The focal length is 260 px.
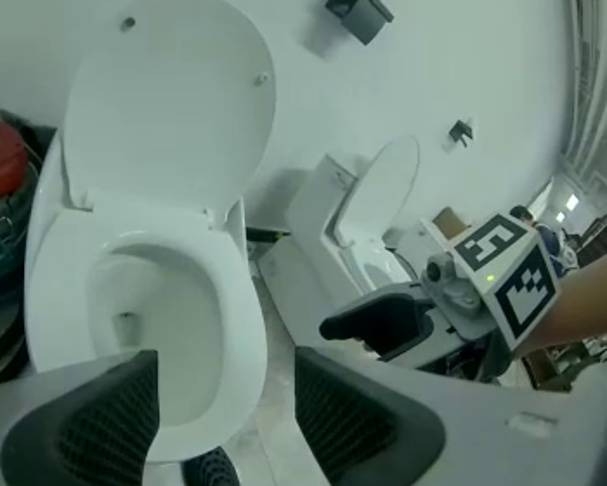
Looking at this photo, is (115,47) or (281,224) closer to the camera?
(115,47)

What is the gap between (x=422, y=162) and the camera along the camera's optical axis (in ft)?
5.139

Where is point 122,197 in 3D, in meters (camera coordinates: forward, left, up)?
(0.397, 0.328, 0.083)

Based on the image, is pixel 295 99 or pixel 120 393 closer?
pixel 120 393

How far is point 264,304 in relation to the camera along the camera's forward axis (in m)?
1.070

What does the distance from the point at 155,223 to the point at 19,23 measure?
0.635m

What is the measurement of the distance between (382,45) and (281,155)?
577mm

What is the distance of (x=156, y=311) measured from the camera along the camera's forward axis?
533 millimetres

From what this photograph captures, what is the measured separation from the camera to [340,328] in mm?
271

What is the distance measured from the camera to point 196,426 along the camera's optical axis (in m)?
0.274

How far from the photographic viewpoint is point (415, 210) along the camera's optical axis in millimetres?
2005

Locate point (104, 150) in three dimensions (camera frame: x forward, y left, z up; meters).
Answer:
(0.333, 0.322, 0.155)

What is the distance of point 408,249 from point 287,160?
1.181 m

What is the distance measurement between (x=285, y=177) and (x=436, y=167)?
3.804 feet

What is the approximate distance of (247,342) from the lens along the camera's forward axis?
0.404m

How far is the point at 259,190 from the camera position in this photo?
42.62 inches

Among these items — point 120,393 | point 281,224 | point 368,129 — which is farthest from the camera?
point 281,224
